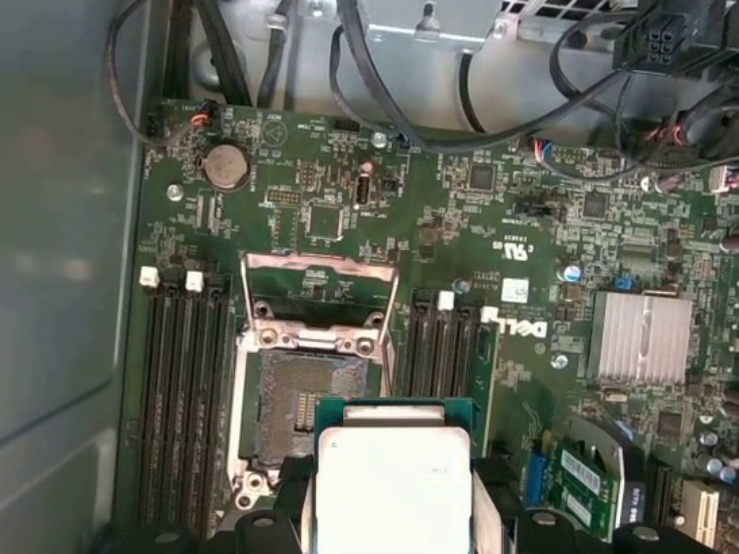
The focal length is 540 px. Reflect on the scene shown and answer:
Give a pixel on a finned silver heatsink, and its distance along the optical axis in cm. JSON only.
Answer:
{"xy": [643, 338], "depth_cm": 26.4}

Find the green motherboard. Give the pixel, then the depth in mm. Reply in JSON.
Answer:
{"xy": [527, 214], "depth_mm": 263}

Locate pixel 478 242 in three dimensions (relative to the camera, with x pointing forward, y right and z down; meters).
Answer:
(0.268, 0.055, -0.017)

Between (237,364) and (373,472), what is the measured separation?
136 millimetres

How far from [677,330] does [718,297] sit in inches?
1.36

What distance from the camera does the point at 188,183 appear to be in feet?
0.848

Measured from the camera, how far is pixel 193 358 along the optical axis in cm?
26.0

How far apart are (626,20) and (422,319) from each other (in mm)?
176

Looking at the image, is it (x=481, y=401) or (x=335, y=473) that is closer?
(x=335, y=473)

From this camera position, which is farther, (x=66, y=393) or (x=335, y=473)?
(x=66, y=393)

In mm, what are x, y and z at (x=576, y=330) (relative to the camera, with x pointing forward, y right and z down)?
(272, 105, 27)

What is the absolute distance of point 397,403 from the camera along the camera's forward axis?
152 mm

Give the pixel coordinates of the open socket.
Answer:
(308, 393)

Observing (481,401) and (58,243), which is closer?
(58,243)

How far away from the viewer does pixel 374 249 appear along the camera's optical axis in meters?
0.265

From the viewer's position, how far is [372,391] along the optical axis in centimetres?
26.5

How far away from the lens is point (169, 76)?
10.57 inches

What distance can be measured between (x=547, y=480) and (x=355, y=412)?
0.499ft

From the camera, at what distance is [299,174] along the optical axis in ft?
0.858

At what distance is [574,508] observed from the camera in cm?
22.8
